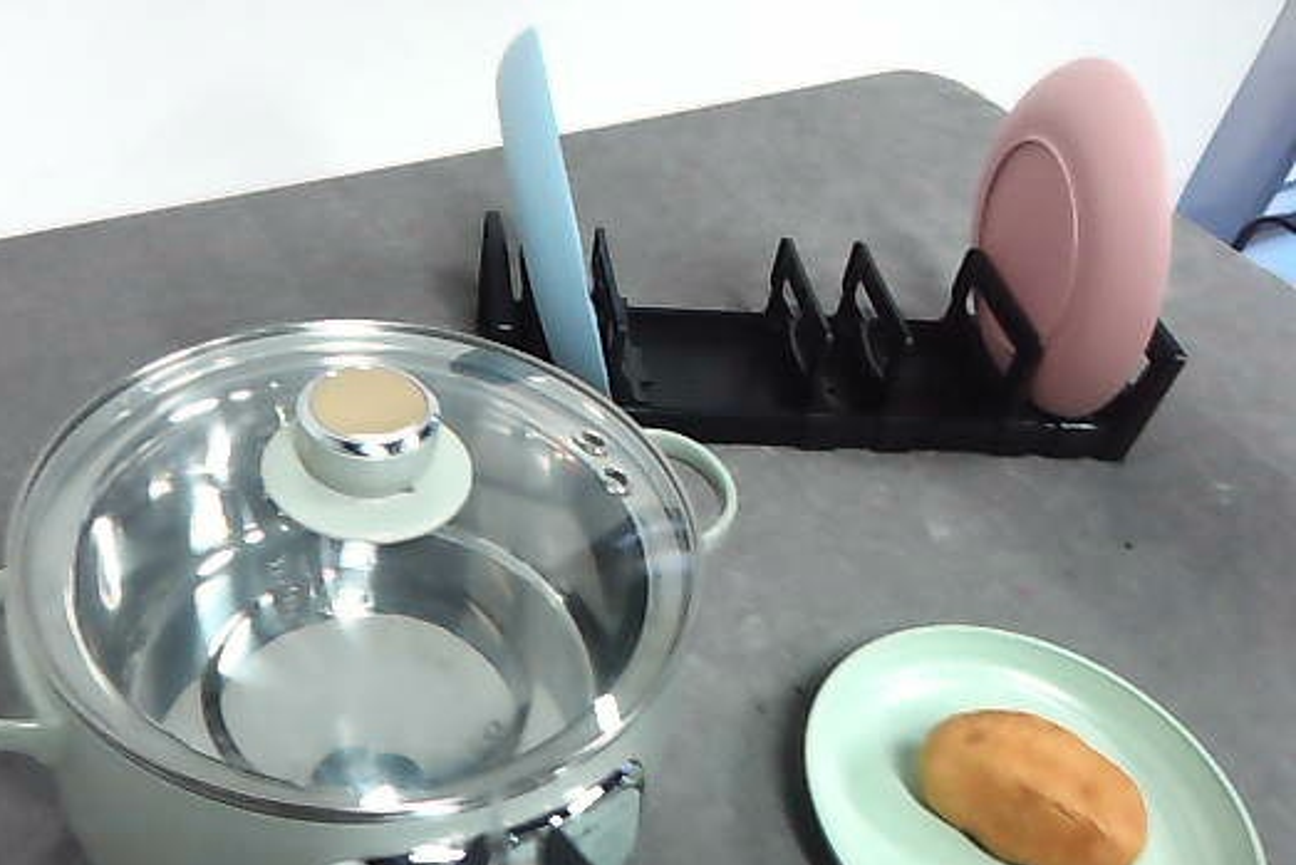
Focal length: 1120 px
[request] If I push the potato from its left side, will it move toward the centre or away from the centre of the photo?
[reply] Away from the centre.
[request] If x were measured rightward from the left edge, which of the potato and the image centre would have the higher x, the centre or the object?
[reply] The object.
